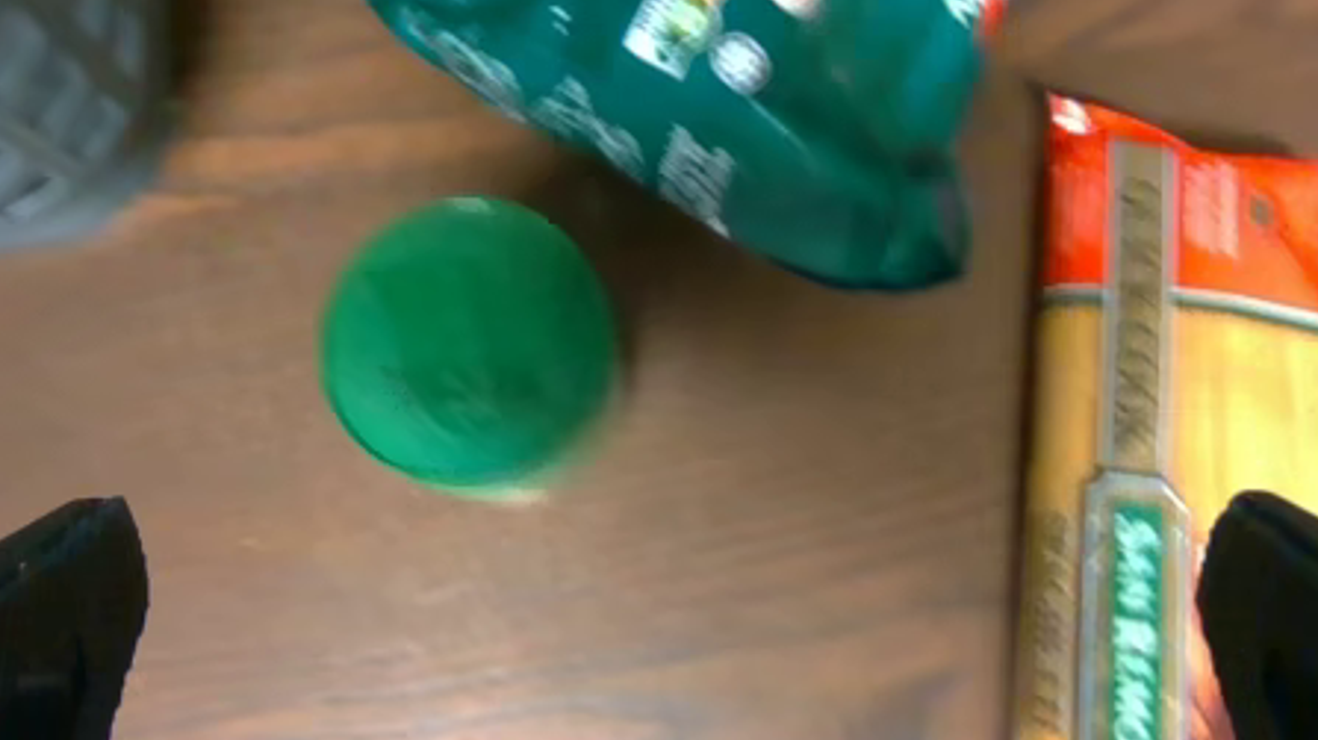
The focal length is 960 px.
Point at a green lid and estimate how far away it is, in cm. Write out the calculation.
Location: (470, 343)
Edges: (391, 463), (550, 225)
Span in pixels = sqrt((550 - 391)**2 + (463 - 225)**2) = 286 px
True span ~ 6.2 cm
Depth = focal length * true span / span in pixels = 960 * 6.2 / 286 = 20.8 cm
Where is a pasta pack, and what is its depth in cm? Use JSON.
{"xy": [1192, 411], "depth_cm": 25.9}
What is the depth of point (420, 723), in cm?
26.3
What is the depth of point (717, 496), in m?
0.283
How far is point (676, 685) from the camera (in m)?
0.267
